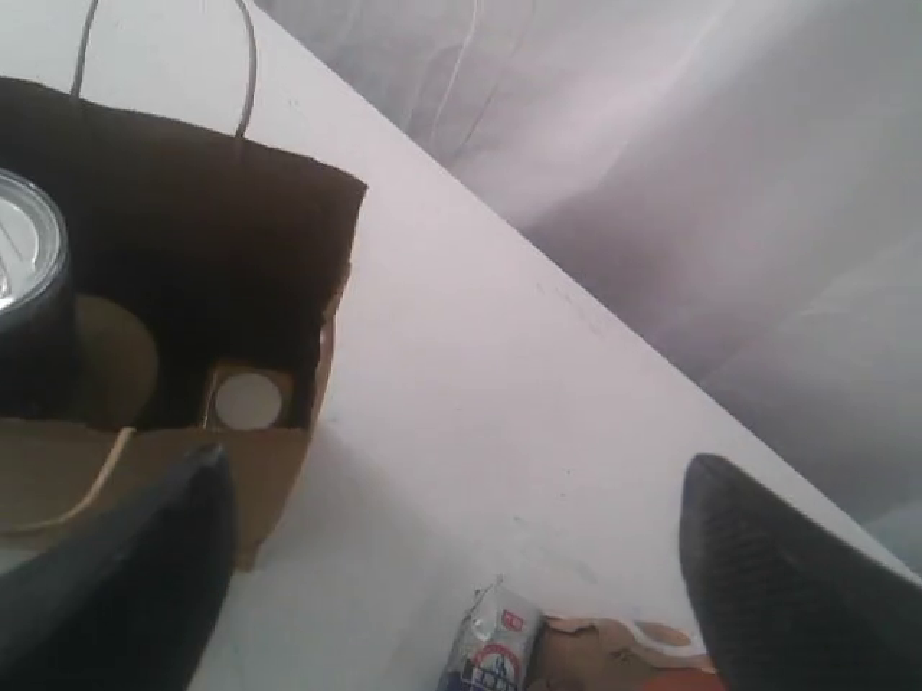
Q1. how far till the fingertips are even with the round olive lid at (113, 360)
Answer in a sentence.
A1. Along the gripper's pointing direction, the round olive lid at (113, 360) lies ahead of the fingertips by 9.6 inches.

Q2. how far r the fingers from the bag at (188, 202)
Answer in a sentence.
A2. The bag at (188, 202) sits 12.2 inches from the gripper's fingertips.

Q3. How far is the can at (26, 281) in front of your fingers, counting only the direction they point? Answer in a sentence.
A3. Moving straight along its axis, the tool tip reaches the level of the can at (26, 281) after 6.5 inches.

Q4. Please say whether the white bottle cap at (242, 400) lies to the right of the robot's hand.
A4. nope

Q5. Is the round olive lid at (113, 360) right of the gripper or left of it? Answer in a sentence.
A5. Measured against the claw, the round olive lid at (113, 360) lies left.

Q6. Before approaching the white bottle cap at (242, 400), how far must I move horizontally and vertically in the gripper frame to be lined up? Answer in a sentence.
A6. Aligning the claw with the white bottle cap at (242, 400) in the end effector's frame takes 5.9 inches to the left and 6.5 inches down.

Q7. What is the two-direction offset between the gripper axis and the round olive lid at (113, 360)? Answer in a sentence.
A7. To center the round olive lid at (113, 360) on the tool axis, the gripper moves 7.0 inches to the left and 3.2 inches down.

